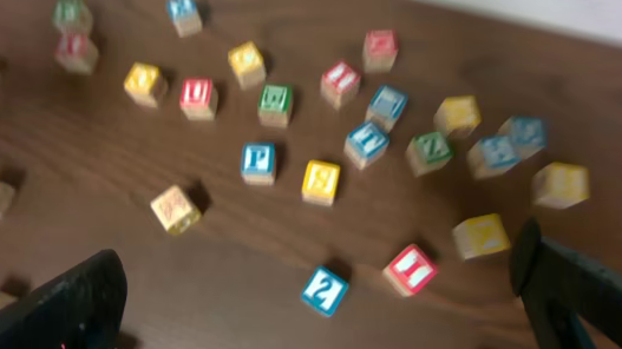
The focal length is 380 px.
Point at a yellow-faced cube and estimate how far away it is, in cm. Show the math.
Pixel: (562, 179)
Edges: (561, 163), (561, 208)
Size in pixels = 208 - 163 = 45 px
True size: about 4.3 cm
Depth = focal length * true size / size in pixels = 380 * 4.3 / 45 = 36.3 cm
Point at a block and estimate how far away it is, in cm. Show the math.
Pixel: (326, 289)
Edges: (313, 308), (335, 275)
Size in pixels = sqrt((335 - 313)^2 + (308 - 275)^2) = 40 px
True size: about 3.1 cm
Depth = focal length * true size / size in pixels = 380 * 3.1 / 40 = 29.4 cm
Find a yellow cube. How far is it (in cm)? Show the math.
Pixel: (322, 172)
Edges: (316, 203), (325, 163)
Size in pixels = sqrt((325 - 316)^2 + (203 - 163)^2) = 41 px
True size: about 3.9 cm
Depth = focal length * true size / size in pixels = 380 * 3.9 / 41 = 36.1 cm
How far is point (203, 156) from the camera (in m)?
0.40
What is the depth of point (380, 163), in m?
0.39
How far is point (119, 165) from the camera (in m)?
0.40
